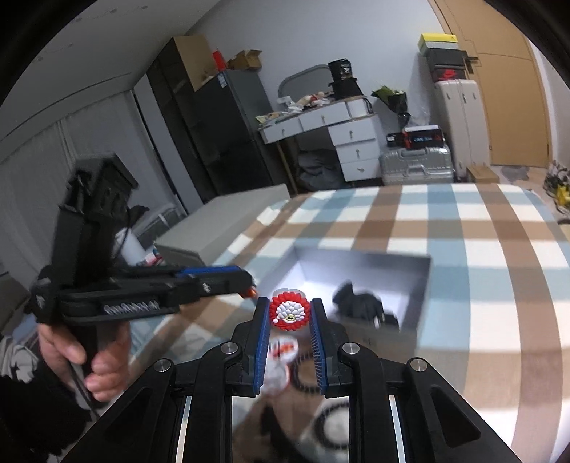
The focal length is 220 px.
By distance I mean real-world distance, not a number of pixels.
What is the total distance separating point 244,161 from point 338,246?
1.918 metres

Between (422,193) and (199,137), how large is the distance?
244.3 cm

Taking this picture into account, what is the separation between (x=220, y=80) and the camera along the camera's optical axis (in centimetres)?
164.8

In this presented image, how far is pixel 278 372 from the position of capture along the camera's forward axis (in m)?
0.197

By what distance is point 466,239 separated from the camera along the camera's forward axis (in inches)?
10.15

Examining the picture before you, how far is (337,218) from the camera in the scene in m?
0.471

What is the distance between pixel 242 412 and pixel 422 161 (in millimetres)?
1386

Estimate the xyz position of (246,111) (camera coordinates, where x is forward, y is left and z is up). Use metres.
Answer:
(1.808, 0.353, 1.093)

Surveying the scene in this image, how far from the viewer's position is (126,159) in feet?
8.669

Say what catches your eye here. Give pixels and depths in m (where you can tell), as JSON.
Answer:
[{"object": "red-and-white beaded ring", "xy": [289, 311]}, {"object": "grey box", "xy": [417, 285], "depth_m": 0.211}]

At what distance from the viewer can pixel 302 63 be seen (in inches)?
66.00

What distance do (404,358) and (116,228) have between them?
10.58 inches

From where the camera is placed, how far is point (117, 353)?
11.6cm

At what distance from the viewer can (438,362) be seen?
0.144 metres

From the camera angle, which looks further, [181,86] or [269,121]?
[181,86]

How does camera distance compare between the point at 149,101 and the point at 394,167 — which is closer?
the point at 394,167

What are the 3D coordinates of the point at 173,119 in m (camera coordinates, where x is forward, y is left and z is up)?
(2.297, 1.379, 1.415)

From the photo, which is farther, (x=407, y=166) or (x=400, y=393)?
(x=407, y=166)
